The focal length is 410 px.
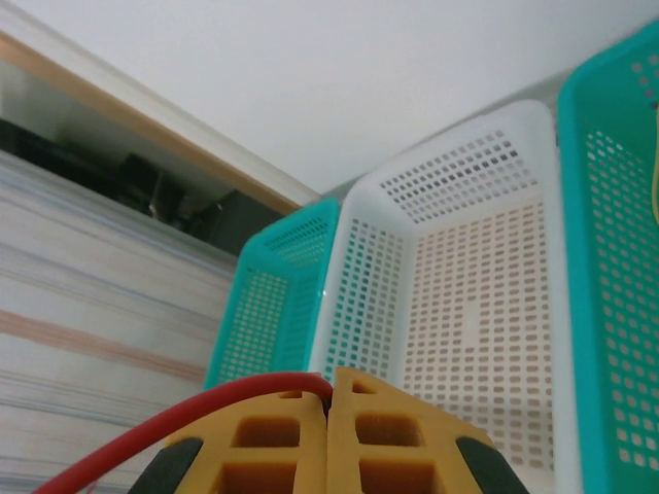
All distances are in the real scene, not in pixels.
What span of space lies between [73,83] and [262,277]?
41.4 centimetres

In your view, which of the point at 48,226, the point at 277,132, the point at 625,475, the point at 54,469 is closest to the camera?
the point at 625,475

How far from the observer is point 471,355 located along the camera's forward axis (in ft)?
1.35

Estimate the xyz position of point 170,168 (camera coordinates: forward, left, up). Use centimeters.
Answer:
(355.6, 137.8, 67.1)

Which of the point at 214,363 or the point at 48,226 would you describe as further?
the point at 48,226

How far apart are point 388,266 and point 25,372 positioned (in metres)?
0.64

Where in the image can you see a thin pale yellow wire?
(655, 191)

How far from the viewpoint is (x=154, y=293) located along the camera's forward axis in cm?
83.8

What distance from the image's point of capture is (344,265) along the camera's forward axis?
496 mm

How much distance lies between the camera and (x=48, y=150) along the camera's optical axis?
3.31 metres

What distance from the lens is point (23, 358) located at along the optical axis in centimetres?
68.1

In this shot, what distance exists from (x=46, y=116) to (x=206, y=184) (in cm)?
133.3

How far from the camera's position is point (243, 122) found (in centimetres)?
60.9

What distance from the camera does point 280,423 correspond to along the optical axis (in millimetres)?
73

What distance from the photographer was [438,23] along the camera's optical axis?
1.310 feet

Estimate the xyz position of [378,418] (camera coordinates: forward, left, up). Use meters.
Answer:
(0.072, -0.009, -0.031)

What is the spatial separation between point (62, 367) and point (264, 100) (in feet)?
1.93

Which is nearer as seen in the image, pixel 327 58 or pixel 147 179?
pixel 327 58
